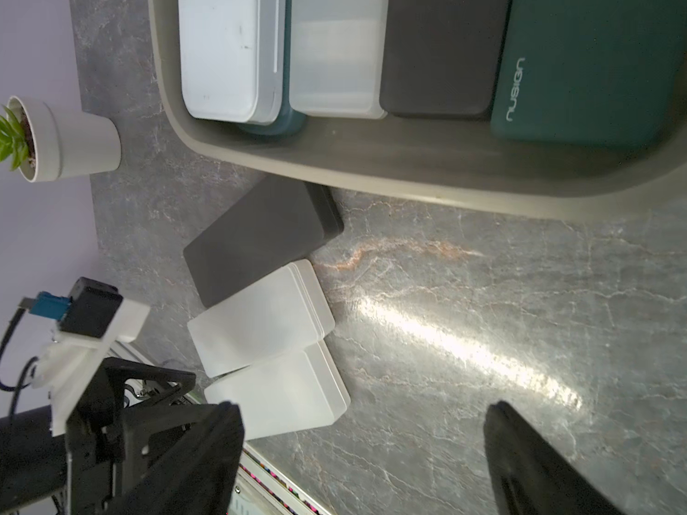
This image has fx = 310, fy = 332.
pixel (419, 73) camera range: 7 inches
pixel (18, 178) distance to camera: 18 inches
lens-to-pixel (520, 289) distance: 8 inches
